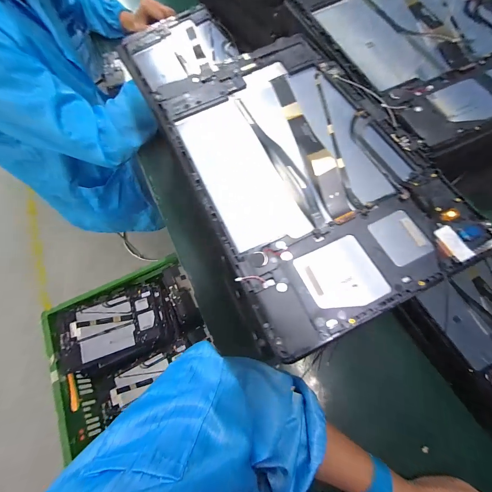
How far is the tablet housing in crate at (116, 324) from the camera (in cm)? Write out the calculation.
Endpoints: (58, 354), (170, 308)
Real size: about 32.1 cm
Size in the image = sqrt((170 - 58)^2 + (354 - 308)^2) = 121 px
Focal length: about 260 px
Distance = focal length * real size / size in the image = 260 * 32.1 / 121 = 69.0 cm
